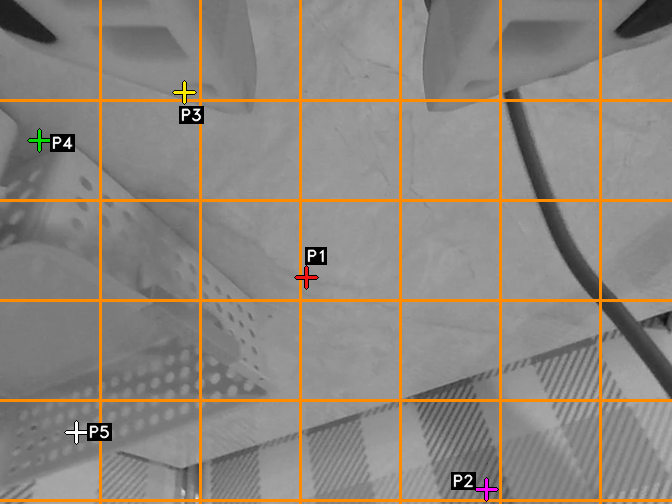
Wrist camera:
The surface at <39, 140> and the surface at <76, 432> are 0.267 m apart.
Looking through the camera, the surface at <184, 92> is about 0.080 m away.
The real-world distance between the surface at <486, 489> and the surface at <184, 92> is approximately 0.624 m.
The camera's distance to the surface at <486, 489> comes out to 0.568 m.
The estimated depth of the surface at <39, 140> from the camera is 0.247 m.
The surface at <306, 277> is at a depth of 0.375 m.
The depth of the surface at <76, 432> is 0.394 m.
